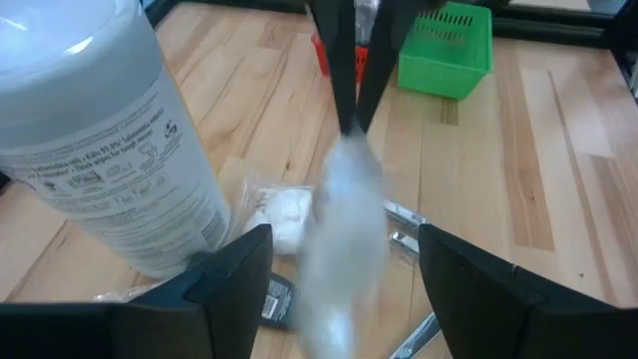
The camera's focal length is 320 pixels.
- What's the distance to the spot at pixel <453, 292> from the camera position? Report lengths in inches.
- Roughly 3.3 inches.
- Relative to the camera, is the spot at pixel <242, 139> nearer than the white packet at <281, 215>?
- no
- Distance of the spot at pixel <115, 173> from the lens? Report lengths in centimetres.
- Roughly 17.4 centimetres.
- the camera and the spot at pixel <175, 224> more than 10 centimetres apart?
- yes
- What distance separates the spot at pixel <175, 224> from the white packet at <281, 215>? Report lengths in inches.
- They're about 3.9 inches apart.
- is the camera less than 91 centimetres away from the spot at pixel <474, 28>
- yes
